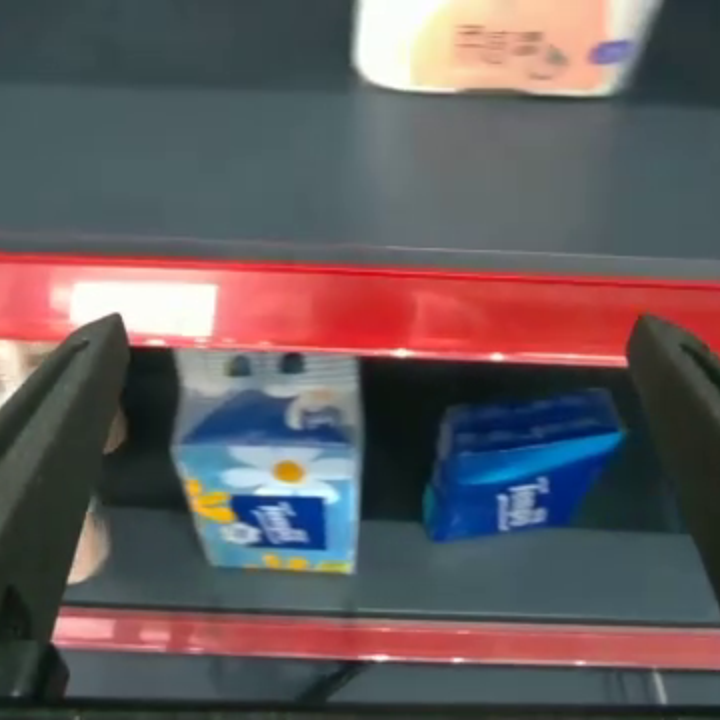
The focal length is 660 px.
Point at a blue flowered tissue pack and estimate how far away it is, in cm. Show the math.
Pixel: (523, 451)
Edges: (435, 475), (611, 453)
Apparent size = sqrt((611 - 435)^2 + (475 - 453)^2) = 177 px
Actual size: about 14.4 cm
Depth = focal length * actual size / apparent size = 660 * 14.4 / 177 = 53.7 cm
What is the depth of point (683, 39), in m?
0.407
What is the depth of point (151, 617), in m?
0.571
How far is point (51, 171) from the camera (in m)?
0.309
